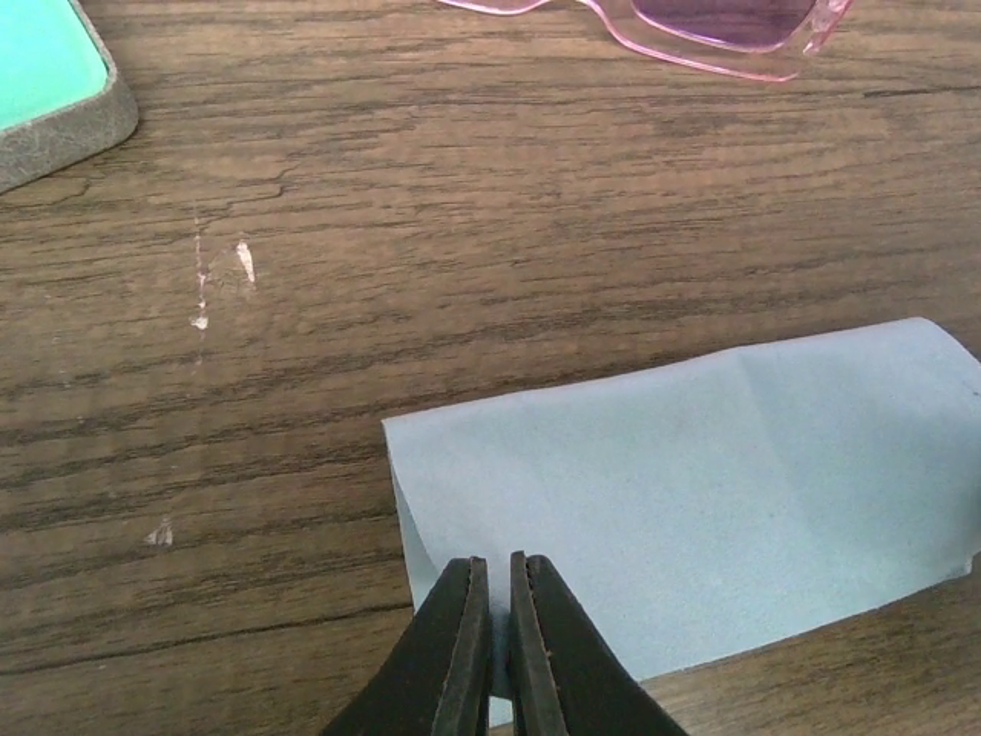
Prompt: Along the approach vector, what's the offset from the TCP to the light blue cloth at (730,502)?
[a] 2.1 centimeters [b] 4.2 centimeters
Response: b

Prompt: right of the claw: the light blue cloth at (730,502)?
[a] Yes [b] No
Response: a

